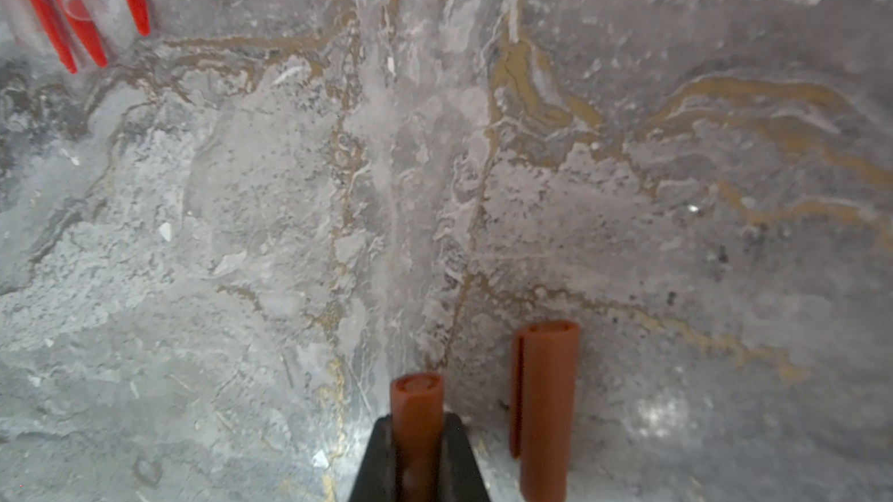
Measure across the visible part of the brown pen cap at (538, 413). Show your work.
Physical size ≈ 1.5 cm
Edge pixels: (510, 412), (572, 416)
Apparent size = √((572 - 510)² + (416 - 412)²) = 62 px
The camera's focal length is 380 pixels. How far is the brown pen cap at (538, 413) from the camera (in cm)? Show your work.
Depth = focal length × physical size / apparent size = 380 × 1.5 / 62 = 9.2 cm
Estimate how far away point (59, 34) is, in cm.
13.3
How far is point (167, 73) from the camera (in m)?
0.124
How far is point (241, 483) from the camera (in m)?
0.129
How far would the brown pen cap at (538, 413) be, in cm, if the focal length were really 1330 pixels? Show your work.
Depth = focal length × physical size / apparent size = 1330 × 1.5 / 62 = 32.2 cm
